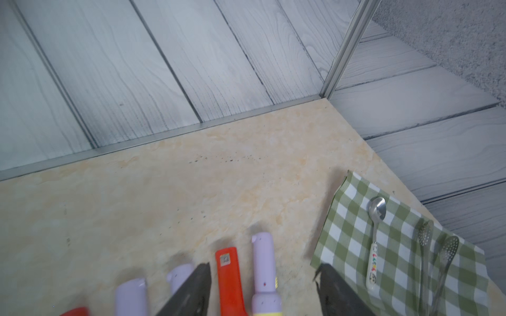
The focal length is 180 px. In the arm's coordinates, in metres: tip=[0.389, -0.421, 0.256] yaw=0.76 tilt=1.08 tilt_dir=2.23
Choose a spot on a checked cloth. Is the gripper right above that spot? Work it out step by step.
Checked cloth: pixel (345, 239)
Going straight down, the gripper lands at: (234, 286)
Gap right in the image: about 0.209 m
Gap up in the image: about 0.073 m
Image right, in the arm's axes = (cos(yaw), sin(yaw)) = (cos(0.76), sin(0.76)) = (0.725, 0.689)
Image up, in the arm's axes = (-sin(yaw), cos(yaw)) = (-0.689, 0.725)
Move = gap right * image right + gap up * image up = 0.209 * (0.725, 0.689) + 0.073 * (-0.689, 0.725) = (0.101, 0.197) m
New position = tip + move = (0.389, -0.421) + (0.101, 0.197) = (0.490, -0.224) m
Length of the move = sqrt(0.101^2 + 0.197^2) = 0.221 m
Lined up (within 0.02 m)? 0.221 >= 0.02, so no
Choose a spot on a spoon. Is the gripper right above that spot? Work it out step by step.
Spoon: pixel (378, 204)
Going straight down, the gripper lands at: (234, 286)
Gap right in the image: about 0.294 m
Gap up in the image: about 0.138 m
Image right, in the arm's axes = (cos(yaw), sin(yaw)) = (cos(0.76), sin(0.76)) = (0.725, 0.689)
Image up, in the arm's axes = (-sin(yaw), cos(yaw)) = (-0.689, 0.725)
Move = gap right * image right + gap up * image up = 0.294 * (0.725, 0.689) + 0.138 * (-0.689, 0.725) = (0.118, 0.303) m
New position = tip + move = (0.389, -0.421) + (0.118, 0.303) = (0.507, -0.118) m
Length of the move = sqrt(0.118^2 + 0.303^2) = 0.325 m
Lined up (within 0.02 m)? 0.325 >= 0.02, so no
